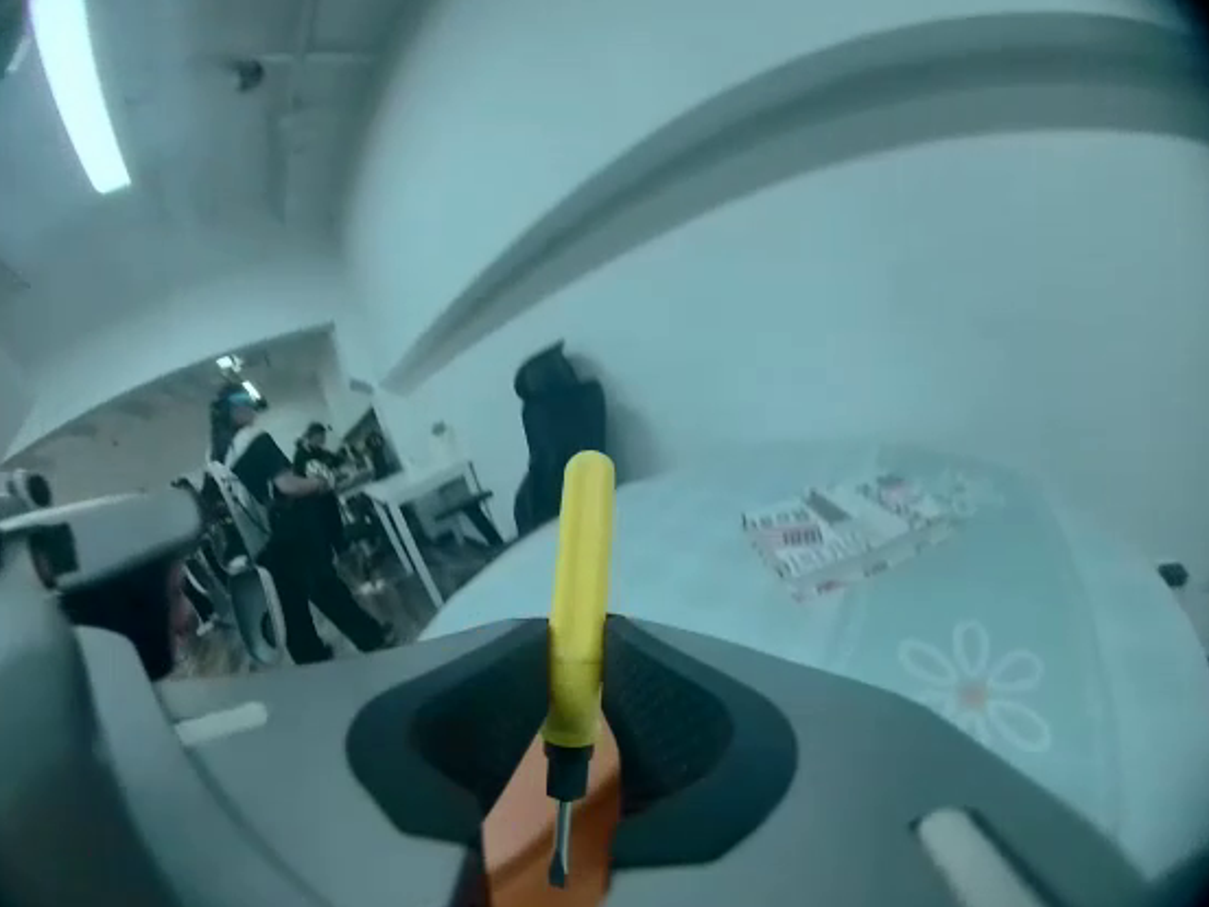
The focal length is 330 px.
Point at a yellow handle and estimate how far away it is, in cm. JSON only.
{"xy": [589, 481], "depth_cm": 11.5}
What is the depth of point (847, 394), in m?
0.61
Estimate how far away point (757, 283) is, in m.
0.65
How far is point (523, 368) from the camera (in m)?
1.18
